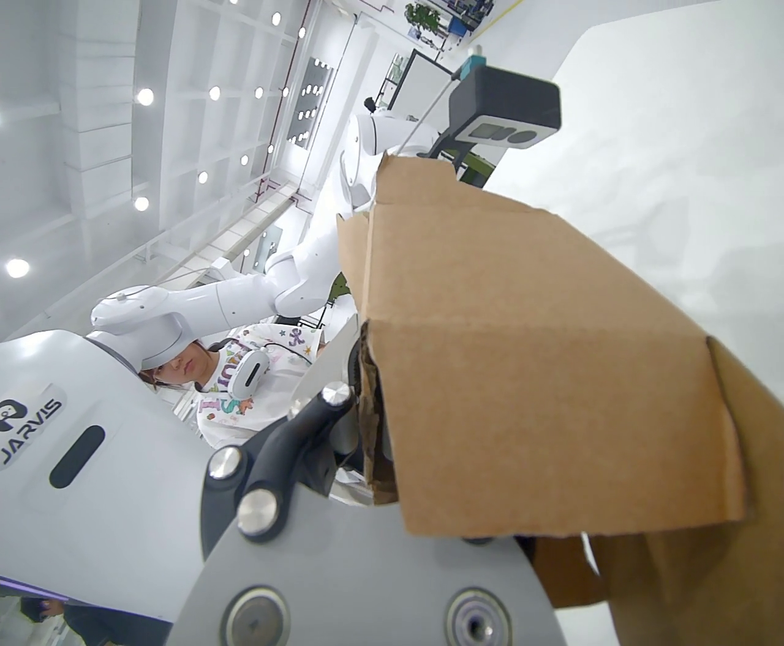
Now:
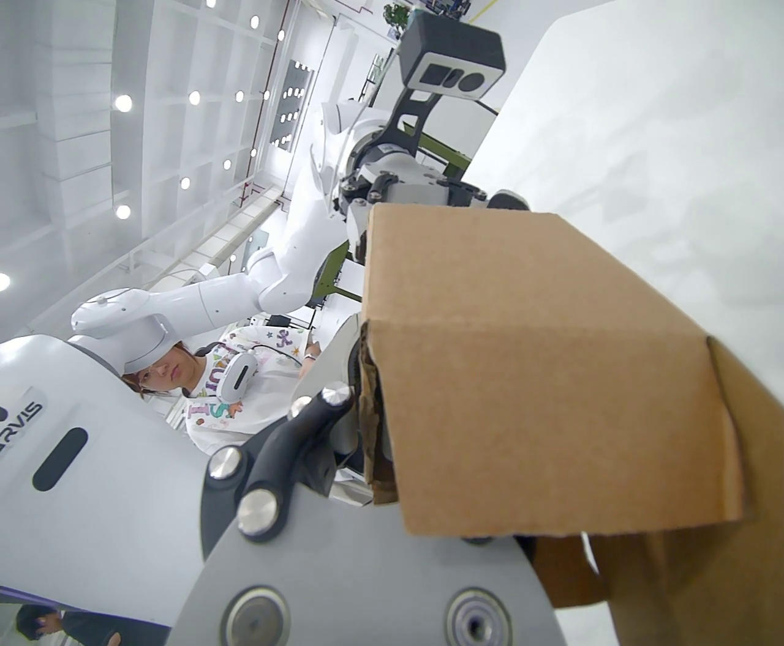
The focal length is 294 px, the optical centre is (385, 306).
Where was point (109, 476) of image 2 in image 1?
[124, 474]
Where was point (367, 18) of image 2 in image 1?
[388, 17]
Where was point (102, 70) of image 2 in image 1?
[125, 63]
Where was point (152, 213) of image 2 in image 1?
[170, 206]
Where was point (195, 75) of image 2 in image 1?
[215, 71]
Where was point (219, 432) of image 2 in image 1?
[229, 428]
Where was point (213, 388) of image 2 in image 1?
[225, 383]
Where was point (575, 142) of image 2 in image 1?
[606, 158]
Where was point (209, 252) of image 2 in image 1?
[224, 246]
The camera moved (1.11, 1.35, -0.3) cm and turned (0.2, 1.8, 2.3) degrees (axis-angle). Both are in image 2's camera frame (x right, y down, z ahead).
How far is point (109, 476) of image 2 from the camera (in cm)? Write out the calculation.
In image 1: (124, 474)
Lens distortion: too large to triangulate
Estimated depth: about 30.4 cm
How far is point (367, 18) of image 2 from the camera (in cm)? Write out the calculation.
In image 1: (388, 17)
Lens distortion: too large to triangulate
Estimated depth: about 436.0 cm
